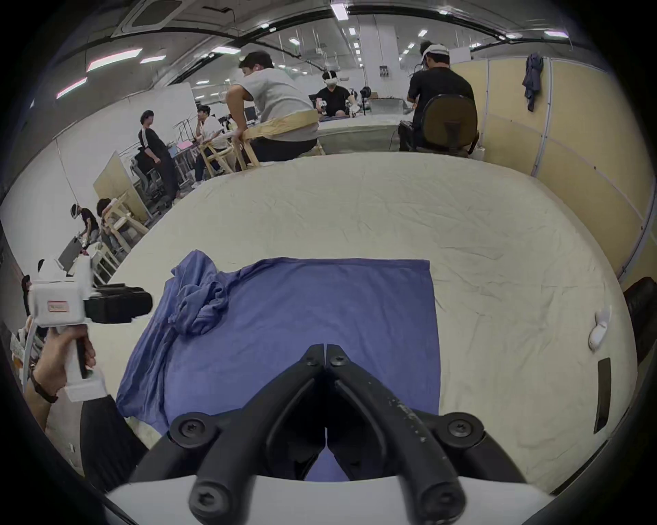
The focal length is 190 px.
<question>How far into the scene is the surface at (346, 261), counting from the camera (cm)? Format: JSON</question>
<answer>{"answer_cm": 34.6}</answer>
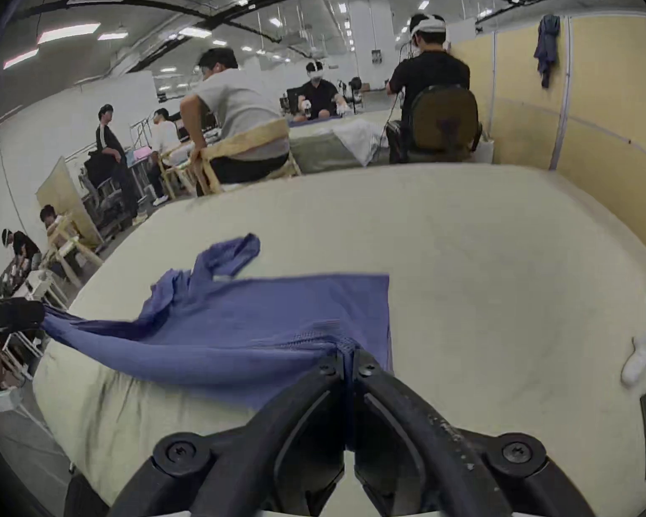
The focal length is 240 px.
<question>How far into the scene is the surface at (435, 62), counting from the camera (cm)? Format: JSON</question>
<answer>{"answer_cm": 88.3}</answer>
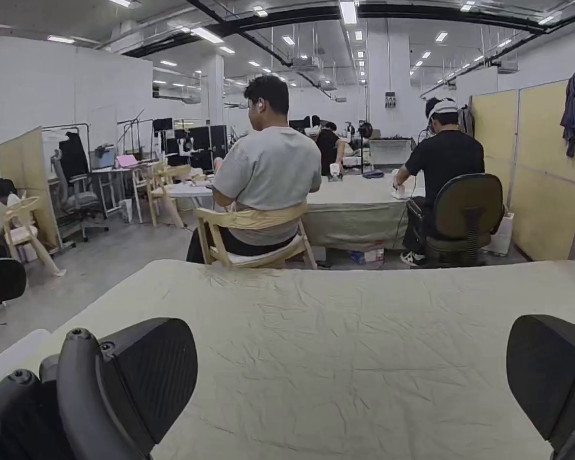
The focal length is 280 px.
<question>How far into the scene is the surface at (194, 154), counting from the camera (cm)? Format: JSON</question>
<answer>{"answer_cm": 620.2}</answer>
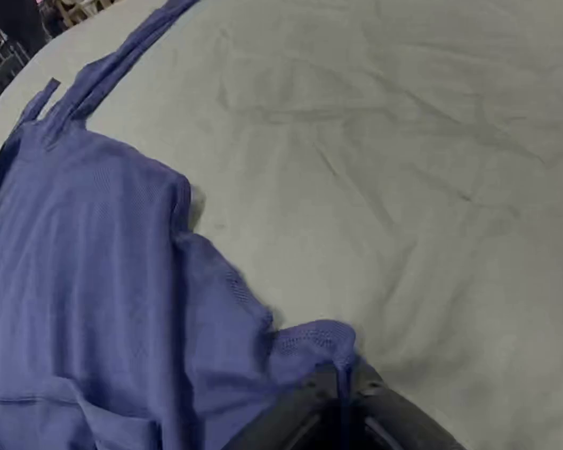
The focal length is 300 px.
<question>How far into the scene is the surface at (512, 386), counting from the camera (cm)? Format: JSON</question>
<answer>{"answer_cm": 7.9}</answer>
